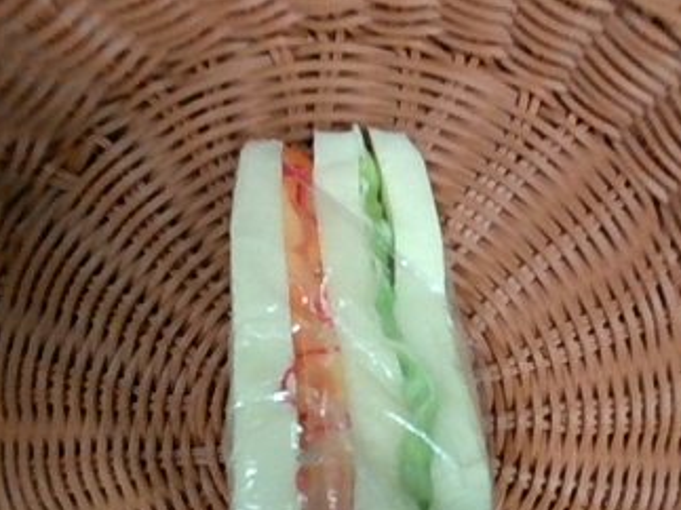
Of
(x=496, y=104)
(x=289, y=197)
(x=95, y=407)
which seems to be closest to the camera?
(x=289, y=197)

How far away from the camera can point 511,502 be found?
0.776 ft

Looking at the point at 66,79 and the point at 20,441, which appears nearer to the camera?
the point at 66,79

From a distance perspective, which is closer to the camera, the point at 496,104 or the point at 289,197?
the point at 289,197

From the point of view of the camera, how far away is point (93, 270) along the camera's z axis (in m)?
0.244

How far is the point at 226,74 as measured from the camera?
0.765 feet

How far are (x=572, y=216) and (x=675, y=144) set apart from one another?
0.036 m

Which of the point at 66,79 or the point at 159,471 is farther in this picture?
the point at 159,471

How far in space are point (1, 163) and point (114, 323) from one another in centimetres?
5.4

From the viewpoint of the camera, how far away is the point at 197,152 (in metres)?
0.238

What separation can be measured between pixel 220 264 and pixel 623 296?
0.116 m

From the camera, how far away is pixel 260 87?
0.233 m

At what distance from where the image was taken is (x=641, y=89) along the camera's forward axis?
0.203 metres

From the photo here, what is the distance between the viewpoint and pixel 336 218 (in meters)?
0.194

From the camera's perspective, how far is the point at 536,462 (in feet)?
0.773

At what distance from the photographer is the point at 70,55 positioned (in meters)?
0.223

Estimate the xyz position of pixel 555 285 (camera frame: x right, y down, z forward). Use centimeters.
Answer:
(6.2, 0.9, 23.1)

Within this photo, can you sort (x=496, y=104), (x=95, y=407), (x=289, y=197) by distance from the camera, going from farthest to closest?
(x=95, y=407)
(x=496, y=104)
(x=289, y=197)

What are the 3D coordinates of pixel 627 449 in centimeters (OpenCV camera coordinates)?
(8.5, 5.8, 23.3)

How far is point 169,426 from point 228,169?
3.04 inches

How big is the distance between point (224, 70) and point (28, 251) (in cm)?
7.6

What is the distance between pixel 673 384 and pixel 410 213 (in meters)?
0.100

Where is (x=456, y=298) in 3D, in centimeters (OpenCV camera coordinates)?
(3.4, 1.2, 23.3)
